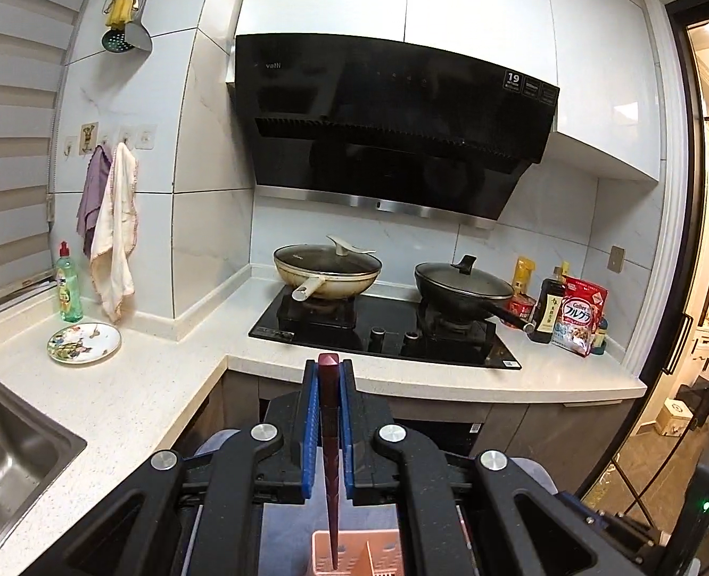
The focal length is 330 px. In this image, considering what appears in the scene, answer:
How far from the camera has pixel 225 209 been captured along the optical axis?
93.0cm

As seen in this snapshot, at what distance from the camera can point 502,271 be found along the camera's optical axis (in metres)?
1.246

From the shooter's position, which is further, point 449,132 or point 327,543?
point 449,132

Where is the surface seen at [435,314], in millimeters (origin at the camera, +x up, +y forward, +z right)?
(-83, 998, 252)

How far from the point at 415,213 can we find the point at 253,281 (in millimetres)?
657

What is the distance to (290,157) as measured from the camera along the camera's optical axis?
1.002m

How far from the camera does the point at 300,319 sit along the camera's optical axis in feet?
3.058

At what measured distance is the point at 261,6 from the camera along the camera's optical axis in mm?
622

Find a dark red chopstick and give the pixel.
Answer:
(330, 470)

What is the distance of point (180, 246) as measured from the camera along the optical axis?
27.12 inches

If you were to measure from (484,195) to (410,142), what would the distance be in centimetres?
32.9

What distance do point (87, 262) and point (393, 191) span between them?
979mm

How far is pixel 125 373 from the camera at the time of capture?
0.543 metres

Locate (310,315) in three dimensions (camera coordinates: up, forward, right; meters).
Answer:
(-0.082, 0.951, -0.130)

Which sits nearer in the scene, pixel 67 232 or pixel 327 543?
pixel 327 543

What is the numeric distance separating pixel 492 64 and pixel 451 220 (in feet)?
1.952

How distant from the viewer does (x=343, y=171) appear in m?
1.037

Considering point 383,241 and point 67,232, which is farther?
point 383,241
